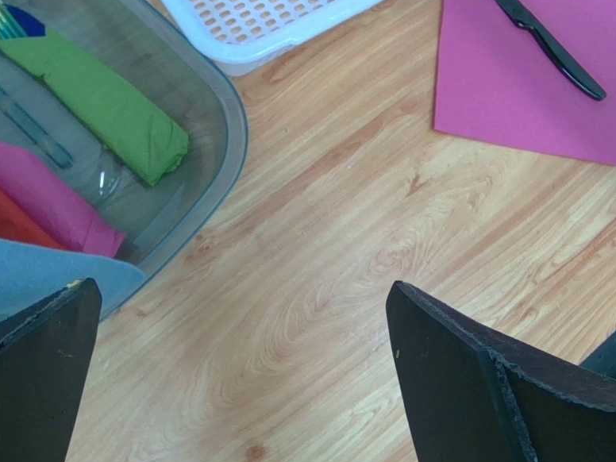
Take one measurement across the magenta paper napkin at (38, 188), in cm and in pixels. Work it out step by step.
Physical size ≈ 3.6 cm
Endpoints: (22, 208), (53, 173)
Apparent size = sqrt((53 - 22)^2 + (208 - 173)^2) = 47 px
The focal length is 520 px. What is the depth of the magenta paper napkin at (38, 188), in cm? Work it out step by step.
Distance from the camera = focal length * physical size / apparent size = 520 * 3.6 / 47 = 39.8 cm
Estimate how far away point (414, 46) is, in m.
0.485
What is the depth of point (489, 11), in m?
0.496
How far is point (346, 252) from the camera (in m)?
0.439
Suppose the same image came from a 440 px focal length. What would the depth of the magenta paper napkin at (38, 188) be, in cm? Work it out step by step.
Distance from the camera = focal length * physical size / apparent size = 440 * 3.6 / 47 = 33.7 cm
